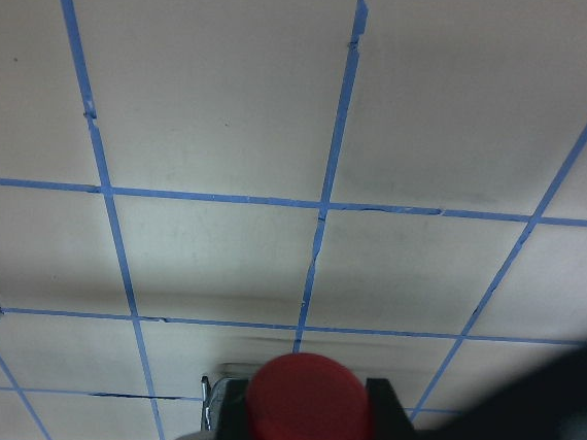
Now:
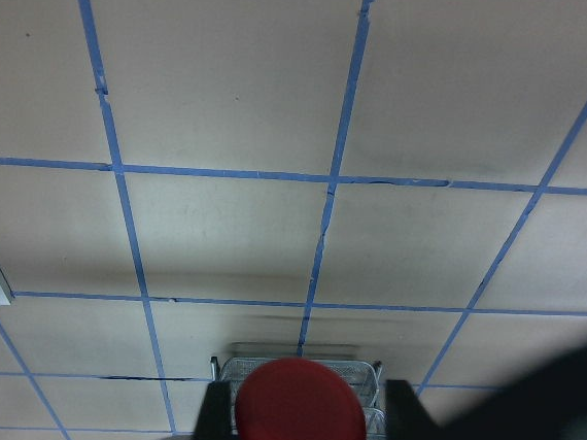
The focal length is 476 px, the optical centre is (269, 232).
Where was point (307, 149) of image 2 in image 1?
[297, 176]
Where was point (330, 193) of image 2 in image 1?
[321, 219]
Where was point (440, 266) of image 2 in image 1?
[433, 292]
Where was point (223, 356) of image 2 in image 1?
[214, 376]
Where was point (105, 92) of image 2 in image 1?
[94, 116]
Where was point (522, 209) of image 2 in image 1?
[516, 239]
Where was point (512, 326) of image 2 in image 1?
[507, 353]
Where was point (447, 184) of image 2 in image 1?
[439, 213]
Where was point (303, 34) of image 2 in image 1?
[292, 63]
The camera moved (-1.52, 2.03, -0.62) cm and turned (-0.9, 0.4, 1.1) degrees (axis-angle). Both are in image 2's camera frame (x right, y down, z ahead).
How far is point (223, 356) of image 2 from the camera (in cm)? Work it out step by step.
Match in image 1: (214, 376)
Lens distortion: small
Without the rotation = (214, 376) rotated by (0.9, -0.4, -1.1) degrees = (214, 369)
Shift in y = 369 - 356 = 13 px
Pixels from centre = 369 - 232 = 137 px
Depth = (focal length × move down - pixels from centre × move ahead) / shift = (476 × 2.03 - 137 × (-0.62)) / 13 = (966.28 - (-84.94)) / 13 = 1051.22 / 13 = 80.9 cm
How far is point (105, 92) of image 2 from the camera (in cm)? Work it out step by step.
Match in image 1: (94, 116)
Lens distortion: small
Without the rotation = (94, 116) rotated by (0.9, -0.4, -1.1) degrees = (87, 111)
Shift in y = 111 - 92 = 19 px
Pixels from centre = 111 - 232 = -121 px
Depth = (focal length × move down - pixels from centre × move ahead) / shift = (476 × 2.03 - (-121) × (-0.62)) / 19 = (966.28 - 75.02) / 19 = 891.26 / 19 = 46.9 cm
